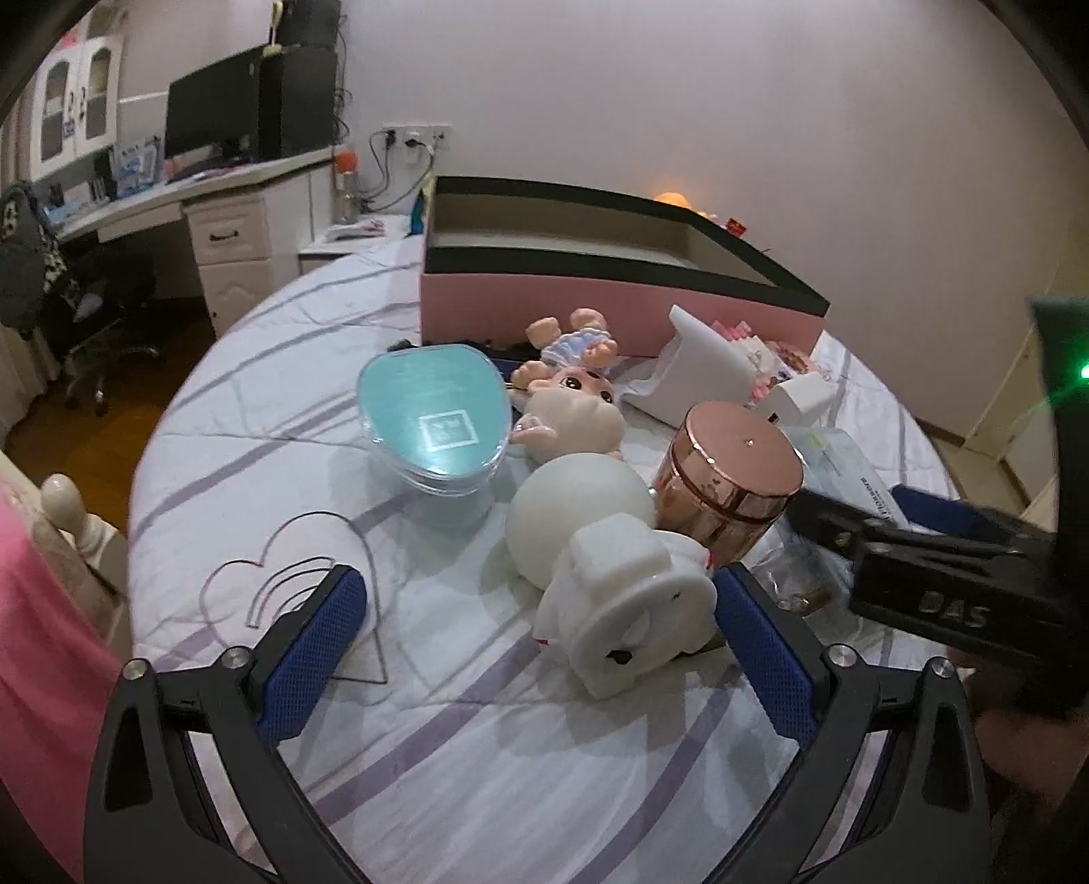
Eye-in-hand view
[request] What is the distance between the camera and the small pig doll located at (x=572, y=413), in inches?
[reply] 5.9 inches
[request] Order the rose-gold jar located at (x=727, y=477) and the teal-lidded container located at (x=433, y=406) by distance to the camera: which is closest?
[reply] the rose-gold jar
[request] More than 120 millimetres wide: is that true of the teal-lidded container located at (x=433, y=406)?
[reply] no
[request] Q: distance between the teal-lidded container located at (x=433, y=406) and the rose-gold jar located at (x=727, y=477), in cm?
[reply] 9.5 centimetres
